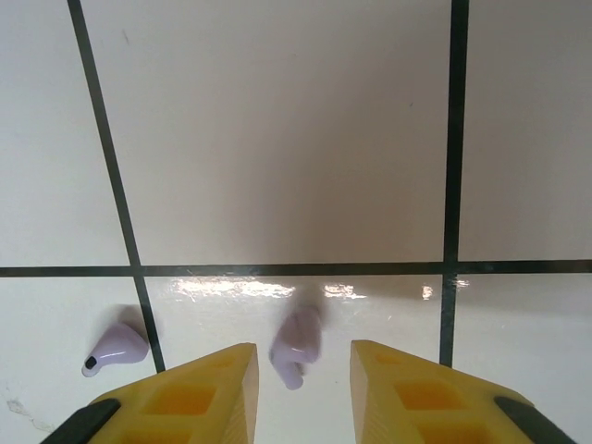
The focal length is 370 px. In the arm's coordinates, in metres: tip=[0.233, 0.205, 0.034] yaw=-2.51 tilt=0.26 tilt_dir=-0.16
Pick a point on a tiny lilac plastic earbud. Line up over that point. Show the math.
Tiny lilac plastic earbud: pixel (120, 346)
Spot straight below the gripper: (315, 316)
Gap right in the picture ≈ -0.065 m
Gap up in the picture ≈ -0.013 m
Picture right, in the arm's axes = (cos(yaw), sin(yaw)) = (cos(-2.51), sin(-2.51)) = (-0.807, -0.590)
Picture up, in the arm's axes = (-sin(yaw), cos(yaw)) = (0.590, -0.807)
Move = gap right · picture right + gap up · picture up = -0.065 · (-0.807, -0.590) + (-0.013) · (0.590, -0.807) = (0.045, 0.049) m
New position = tip + move = (0.233, 0.205) + (0.045, 0.049) = (0.278, 0.254) m
Distance to move = √(0.045² + 0.049²) = 0.067 m
Lined up before moving (within 0.02 m)? 0.067 ≥ 0.02, so no
